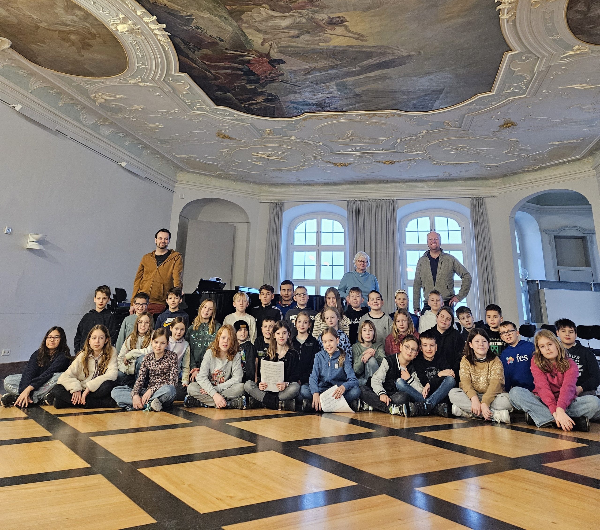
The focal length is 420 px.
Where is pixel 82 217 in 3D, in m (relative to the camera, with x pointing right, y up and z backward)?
(-3.81, 0.83, -7.42)

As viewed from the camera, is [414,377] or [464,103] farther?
[464,103]

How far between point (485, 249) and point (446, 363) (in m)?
6.27

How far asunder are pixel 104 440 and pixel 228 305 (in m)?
3.50

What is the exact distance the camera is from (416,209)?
10.6 metres

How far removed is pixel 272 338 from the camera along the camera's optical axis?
428 cm

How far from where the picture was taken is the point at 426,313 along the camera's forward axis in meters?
5.31

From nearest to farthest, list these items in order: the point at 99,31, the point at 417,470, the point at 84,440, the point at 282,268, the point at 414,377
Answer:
the point at 417,470 → the point at 84,440 → the point at 414,377 → the point at 99,31 → the point at 282,268

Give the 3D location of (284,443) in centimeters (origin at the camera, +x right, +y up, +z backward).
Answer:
(-9, -107, -253)

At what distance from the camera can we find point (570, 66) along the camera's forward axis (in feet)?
18.4

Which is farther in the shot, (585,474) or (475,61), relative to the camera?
(475,61)

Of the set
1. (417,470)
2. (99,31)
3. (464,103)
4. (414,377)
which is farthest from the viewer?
(464,103)

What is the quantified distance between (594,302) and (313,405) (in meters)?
8.06

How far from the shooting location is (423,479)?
1854 millimetres

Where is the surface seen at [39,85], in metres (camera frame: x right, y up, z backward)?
(-3.90, 2.69, -6.34)

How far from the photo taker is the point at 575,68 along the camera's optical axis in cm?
564

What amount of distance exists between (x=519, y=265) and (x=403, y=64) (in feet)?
24.4

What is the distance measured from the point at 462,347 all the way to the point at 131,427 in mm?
3250

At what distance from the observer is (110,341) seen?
4047mm

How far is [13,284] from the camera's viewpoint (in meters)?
6.21

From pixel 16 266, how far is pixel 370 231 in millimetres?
7105

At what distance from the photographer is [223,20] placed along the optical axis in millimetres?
5055

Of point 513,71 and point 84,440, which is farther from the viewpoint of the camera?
point 513,71
